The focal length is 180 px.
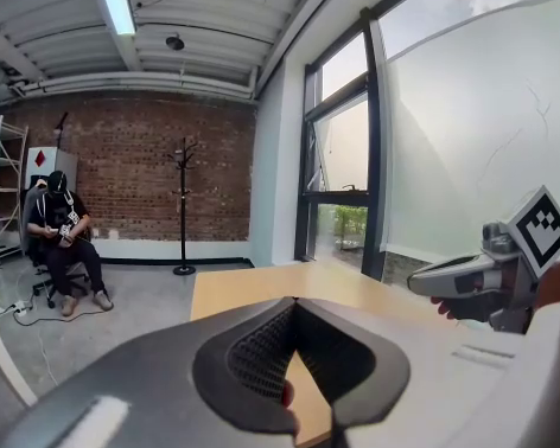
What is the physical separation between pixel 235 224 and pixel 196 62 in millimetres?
2457

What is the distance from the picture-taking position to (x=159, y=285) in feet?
6.09

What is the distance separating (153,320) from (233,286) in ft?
4.31

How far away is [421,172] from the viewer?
2.466ft

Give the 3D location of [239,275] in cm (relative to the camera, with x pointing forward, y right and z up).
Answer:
(66.4, -15.4, -19.5)

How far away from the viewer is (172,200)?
2323mm

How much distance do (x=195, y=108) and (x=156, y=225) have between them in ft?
5.81

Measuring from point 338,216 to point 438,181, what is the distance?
939 millimetres

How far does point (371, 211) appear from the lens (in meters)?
0.96

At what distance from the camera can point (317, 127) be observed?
1.65 metres

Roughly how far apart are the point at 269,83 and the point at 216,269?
8.761ft

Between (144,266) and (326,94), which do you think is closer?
(326,94)

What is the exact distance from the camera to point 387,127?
877mm

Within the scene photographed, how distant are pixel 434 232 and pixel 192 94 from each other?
318.5 cm

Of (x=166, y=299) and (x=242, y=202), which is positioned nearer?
(x=166, y=299)

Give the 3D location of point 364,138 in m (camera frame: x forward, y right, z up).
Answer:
(1.154, 0.626, 0.637)

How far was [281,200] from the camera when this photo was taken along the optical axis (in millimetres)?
1736

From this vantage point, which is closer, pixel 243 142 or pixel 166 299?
pixel 166 299

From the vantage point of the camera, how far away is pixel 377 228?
0.94 meters

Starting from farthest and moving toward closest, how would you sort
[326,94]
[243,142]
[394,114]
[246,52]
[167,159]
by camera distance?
1. [243,142]
2. [167,159]
3. [246,52]
4. [326,94]
5. [394,114]

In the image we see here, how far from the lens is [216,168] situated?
2.48m

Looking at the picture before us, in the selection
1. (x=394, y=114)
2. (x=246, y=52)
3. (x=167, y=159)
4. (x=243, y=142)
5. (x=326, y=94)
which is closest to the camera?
(x=394, y=114)

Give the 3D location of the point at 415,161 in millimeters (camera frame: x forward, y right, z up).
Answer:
(776, 729, 329)
